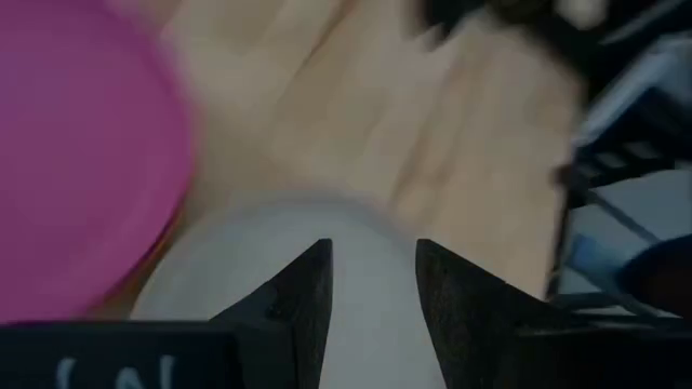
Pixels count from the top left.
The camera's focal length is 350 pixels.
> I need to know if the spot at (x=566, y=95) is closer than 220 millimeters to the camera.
No.
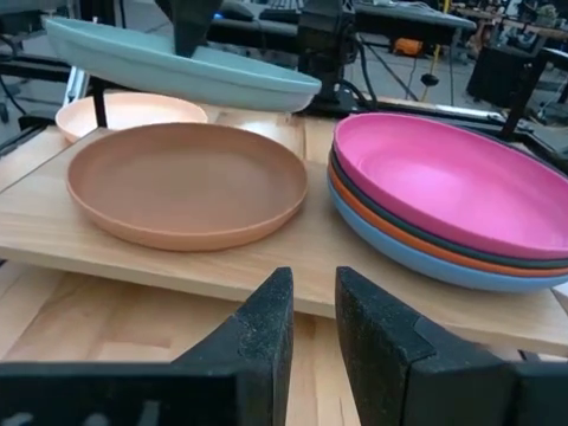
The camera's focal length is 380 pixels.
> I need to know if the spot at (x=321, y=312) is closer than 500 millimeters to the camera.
Yes.
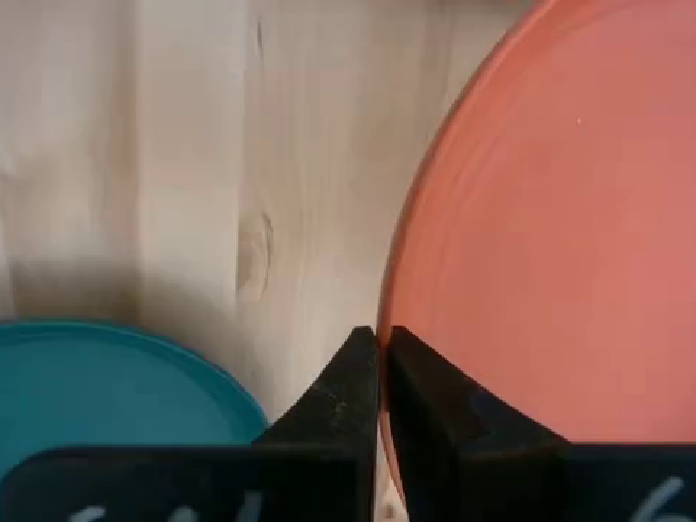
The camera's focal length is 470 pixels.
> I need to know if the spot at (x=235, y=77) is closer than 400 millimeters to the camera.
Yes.
